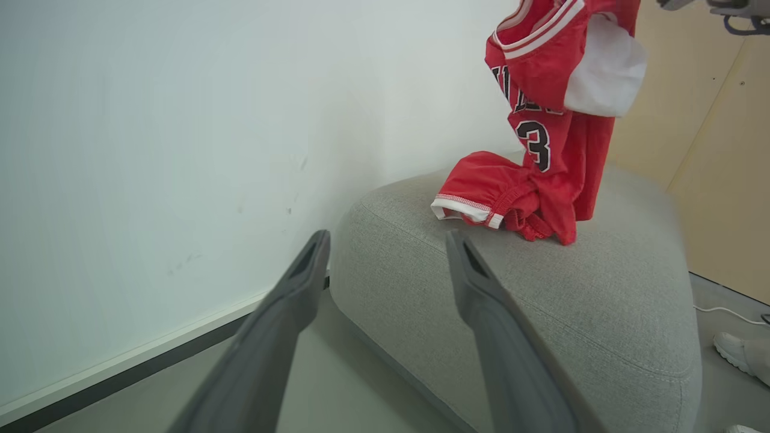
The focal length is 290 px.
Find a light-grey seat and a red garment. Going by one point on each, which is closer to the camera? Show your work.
Light-grey seat: at (600, 289), depth ≈ 35.8 cm
Red garment: at (538, 193), depth ≈ 41.9 cm
Compare the depths: 35.8 < 41.9
Answer: light-grey seat
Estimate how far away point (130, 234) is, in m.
0.386
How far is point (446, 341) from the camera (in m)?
0.407
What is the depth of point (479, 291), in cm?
9.0
